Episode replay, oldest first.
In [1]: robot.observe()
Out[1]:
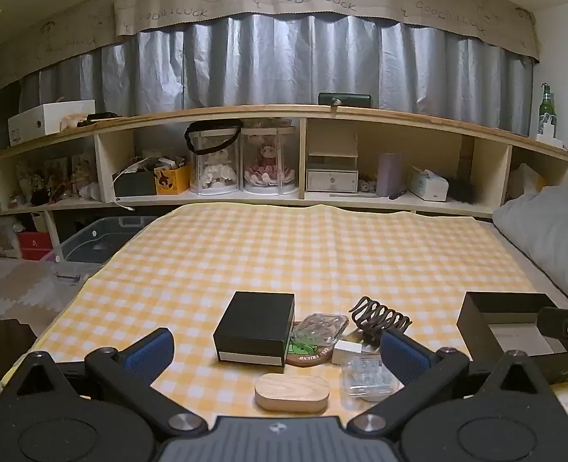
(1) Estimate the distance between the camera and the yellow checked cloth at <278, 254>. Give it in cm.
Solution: Around 69.8 centimeters.
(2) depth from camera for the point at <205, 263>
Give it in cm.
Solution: Around 65.1 centimeters.
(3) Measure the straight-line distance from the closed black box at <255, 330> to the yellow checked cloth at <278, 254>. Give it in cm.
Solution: Somewhere around 30.6 centimeters.
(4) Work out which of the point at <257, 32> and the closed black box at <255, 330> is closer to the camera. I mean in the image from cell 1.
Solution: The closed black box at <255, 330> is closer.
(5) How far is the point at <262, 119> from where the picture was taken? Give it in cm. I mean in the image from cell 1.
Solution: Around 96.4 centimeters.
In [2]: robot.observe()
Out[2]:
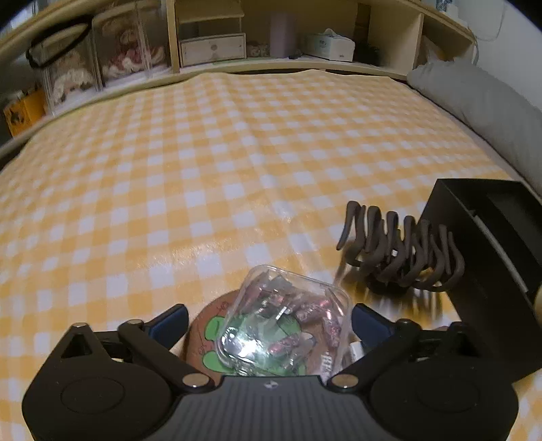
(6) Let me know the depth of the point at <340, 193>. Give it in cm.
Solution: Its depth is about 25.2 centimeters.
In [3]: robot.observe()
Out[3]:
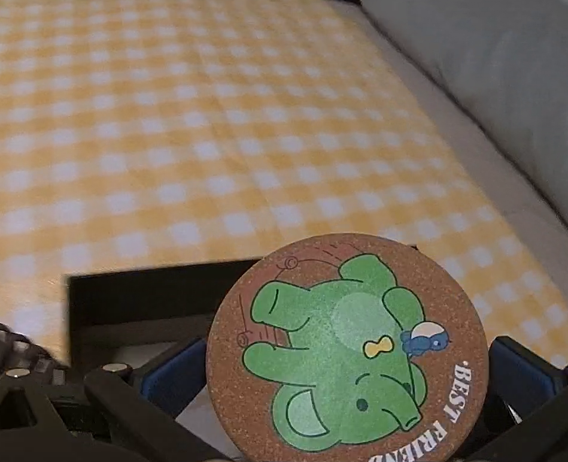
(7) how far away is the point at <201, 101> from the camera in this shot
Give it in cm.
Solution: Roughly 40.1 centimeters.
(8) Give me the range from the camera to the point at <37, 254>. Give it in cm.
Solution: Approximately 26.6 centimeters.
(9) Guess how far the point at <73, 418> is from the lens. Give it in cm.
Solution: Looks like 8.6 centimeters.
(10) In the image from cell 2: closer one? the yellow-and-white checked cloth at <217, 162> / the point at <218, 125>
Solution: Going with the yellow-and-white checked cloth at <217, 162>.
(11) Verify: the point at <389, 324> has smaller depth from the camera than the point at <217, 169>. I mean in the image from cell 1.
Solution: Yes.
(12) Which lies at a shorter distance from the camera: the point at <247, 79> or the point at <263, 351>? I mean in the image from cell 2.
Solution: The nearer one is the point at <263, 351>.
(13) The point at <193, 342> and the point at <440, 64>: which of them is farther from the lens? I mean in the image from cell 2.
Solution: The more distant is the point at <440, 64>.
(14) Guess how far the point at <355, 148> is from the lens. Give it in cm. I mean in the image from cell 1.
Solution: Estimated at 98.9 centimeters.
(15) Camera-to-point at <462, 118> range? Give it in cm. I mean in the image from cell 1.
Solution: It's about 108.9 centimeters away.
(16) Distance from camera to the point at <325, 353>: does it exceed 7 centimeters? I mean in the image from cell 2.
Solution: Yes.
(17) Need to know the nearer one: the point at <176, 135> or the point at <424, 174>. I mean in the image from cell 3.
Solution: The closer one is the point at <176, 135>.
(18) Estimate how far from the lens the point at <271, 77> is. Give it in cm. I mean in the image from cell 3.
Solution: The point at <271, 77> sits about 45.6 centimeters away.
